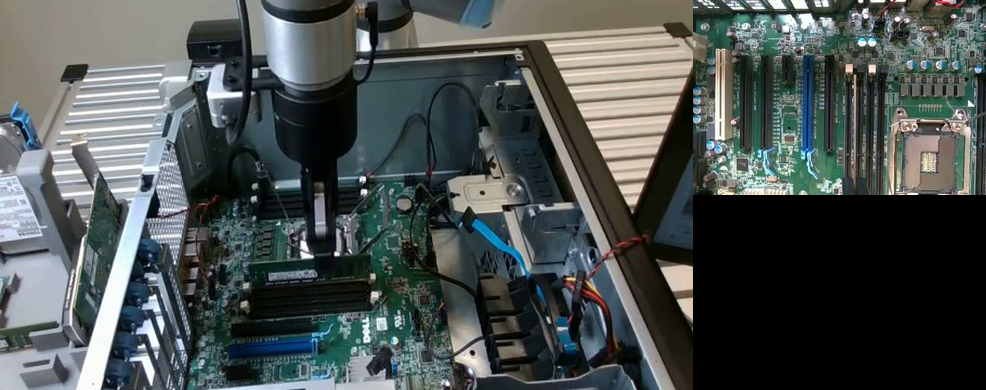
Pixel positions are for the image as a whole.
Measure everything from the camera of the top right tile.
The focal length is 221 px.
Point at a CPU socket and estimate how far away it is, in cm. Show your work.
Location: (929, 158)
Opposite edges: (888, 157), (969, 159)
Apparent size = sqrt((969 - 888)^2 + (159 - 157)^2) = 81 px
Physical size ≈ 7.7 cm
Distance = focal length * physical size / apparent size = 221 * 7.7 / 81 = 21.0 cm
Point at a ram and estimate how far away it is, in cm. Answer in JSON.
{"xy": [854, 126], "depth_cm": 21.1}
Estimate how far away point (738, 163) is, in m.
0.217
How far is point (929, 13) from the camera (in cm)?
19.9
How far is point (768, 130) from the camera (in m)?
0.214
